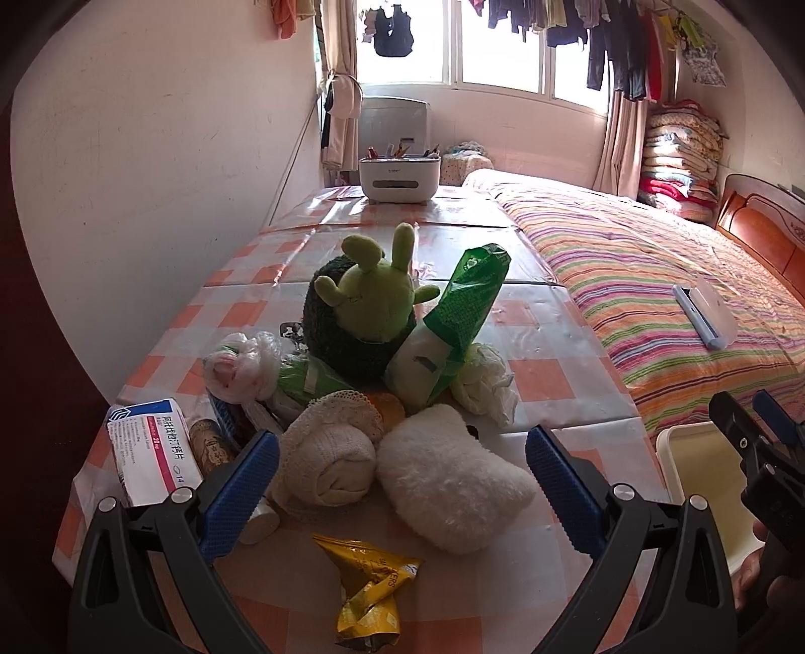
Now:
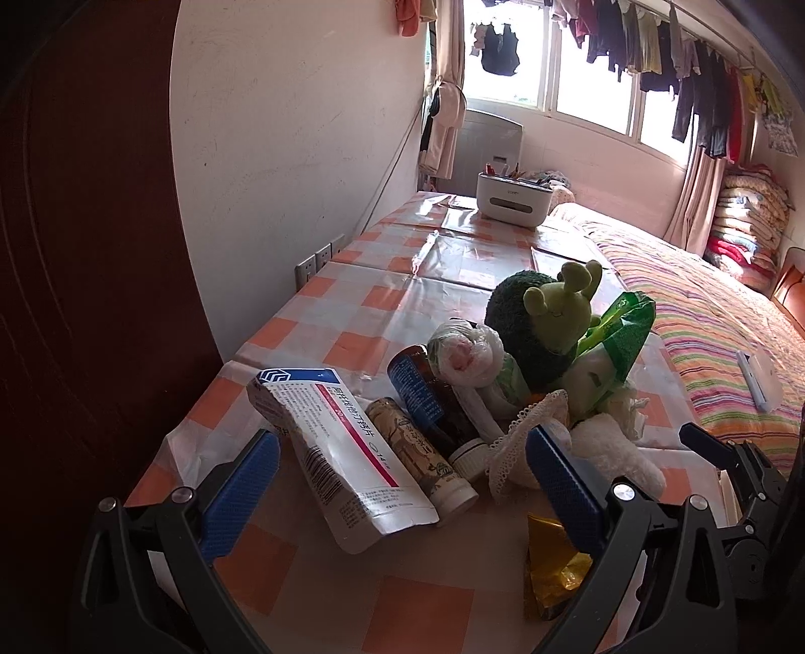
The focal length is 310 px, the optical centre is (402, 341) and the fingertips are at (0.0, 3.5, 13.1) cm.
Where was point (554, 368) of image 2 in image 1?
[377, 358]
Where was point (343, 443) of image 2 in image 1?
[146, 470]
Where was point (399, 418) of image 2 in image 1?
[208, 439]
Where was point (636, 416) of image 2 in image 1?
[505, 396]
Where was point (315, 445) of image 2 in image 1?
[122, 472]
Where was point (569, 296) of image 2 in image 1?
[369, 275]
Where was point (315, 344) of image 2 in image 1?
[173, 375]
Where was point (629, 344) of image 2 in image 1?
[458, 314]
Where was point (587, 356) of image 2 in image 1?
[411, 338]
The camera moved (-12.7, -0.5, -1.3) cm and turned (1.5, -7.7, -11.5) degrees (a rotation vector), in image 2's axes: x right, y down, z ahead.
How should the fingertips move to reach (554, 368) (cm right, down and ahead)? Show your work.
In image 1: (377, 358)
Lens distortion: too large to triangulate
Depth by eye ≈ 25.2 cm
Right of the camera ≈ 13.6 cm
Down from the camera ≈ 2.3 cm
Offset = (right, down, depth) − fingertips = (13.6, 2.3, 25.2) − (0.0, 3.5, 13.1) = (13.6, -1.2, 12.1) cm
Between the fingers? no
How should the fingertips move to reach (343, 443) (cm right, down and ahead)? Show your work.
In image 1: (146, 470)
Lens distortion: too large to triangulate
Depth by eye ≈ 16.9 cm
Right of the camera ≈ -3.4 cm
Down from the camera ≈ 5.8 cm
Offset = (right, down, depth) − fingertips = (-3.4, 5.8, 16.9) − (0.0, 3.5, 13.1) = (-3.4, 2.3, 3.8) cm
Between the fingers? no
